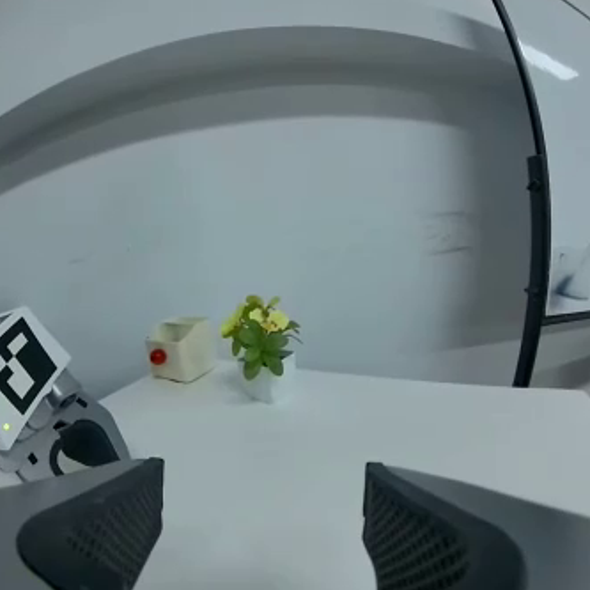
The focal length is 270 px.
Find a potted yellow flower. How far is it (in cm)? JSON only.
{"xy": [257, 330], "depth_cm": 36.1}
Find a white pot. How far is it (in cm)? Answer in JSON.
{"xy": [270, 387], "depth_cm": 38.1}
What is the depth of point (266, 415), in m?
0.37
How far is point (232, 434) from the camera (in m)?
0.34
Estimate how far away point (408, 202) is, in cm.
62.9
